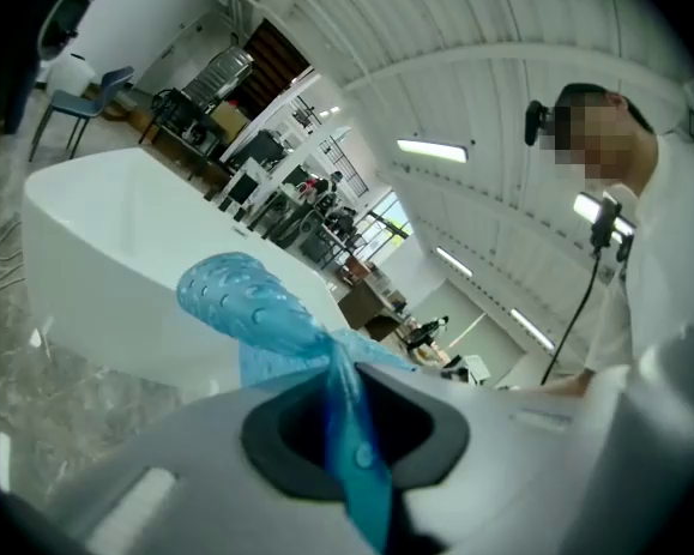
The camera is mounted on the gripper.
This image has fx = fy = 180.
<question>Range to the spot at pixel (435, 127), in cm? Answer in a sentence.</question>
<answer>The spot at pixel (435, 127) is at a depth of 207.1 cm.</answer>
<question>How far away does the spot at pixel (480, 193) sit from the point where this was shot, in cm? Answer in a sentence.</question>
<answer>The spot at pixel (480, 193) lies at roughly 241.2 cm from the camera.</answer>
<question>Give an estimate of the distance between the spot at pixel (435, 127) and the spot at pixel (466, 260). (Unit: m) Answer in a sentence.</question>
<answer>A straight line from the spot at pixel (435, 127) to the spot at pixel (466, 260) would be 3.513 m long.</answer>
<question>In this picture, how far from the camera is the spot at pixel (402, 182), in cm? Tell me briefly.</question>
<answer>The spot at pixel (402, 182) sits 433.6 cm from the camera.</answer>
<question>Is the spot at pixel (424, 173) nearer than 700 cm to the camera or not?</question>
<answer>yes</answer>
